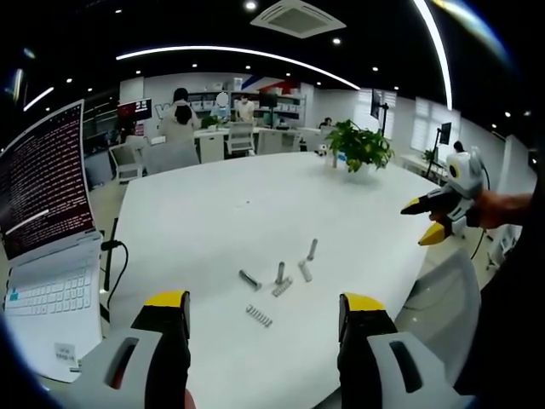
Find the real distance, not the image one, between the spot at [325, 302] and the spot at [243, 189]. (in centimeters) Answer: Approximately 56.1 cm.
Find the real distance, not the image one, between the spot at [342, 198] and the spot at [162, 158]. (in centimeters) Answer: Approximately 114.5 cm.
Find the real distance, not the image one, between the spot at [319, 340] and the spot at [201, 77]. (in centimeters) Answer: Approximately 651.2 cm.
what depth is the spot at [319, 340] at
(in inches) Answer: The camera is 9.6 in from the spot at [319, 340].
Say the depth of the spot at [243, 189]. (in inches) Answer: I'd estimate 29.6 in.
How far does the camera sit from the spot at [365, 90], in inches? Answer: Approximately 181.7 in.
